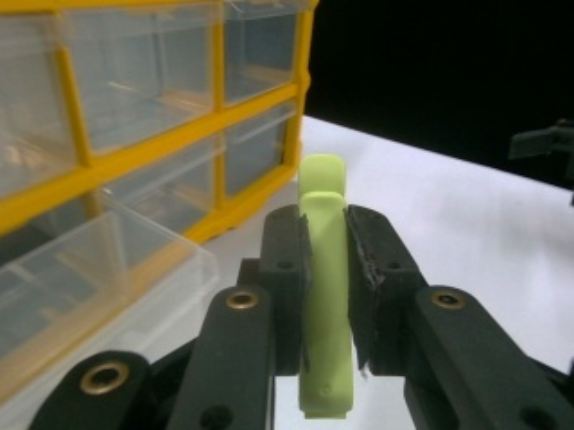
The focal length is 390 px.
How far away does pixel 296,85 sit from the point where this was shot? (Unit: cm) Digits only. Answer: 39.8
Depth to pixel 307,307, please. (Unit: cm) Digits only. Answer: 8.9
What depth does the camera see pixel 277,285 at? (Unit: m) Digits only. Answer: 0.074
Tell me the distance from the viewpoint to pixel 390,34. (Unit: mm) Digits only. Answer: 875
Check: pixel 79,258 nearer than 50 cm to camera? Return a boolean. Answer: true
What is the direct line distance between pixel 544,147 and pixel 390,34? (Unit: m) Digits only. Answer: 0.603
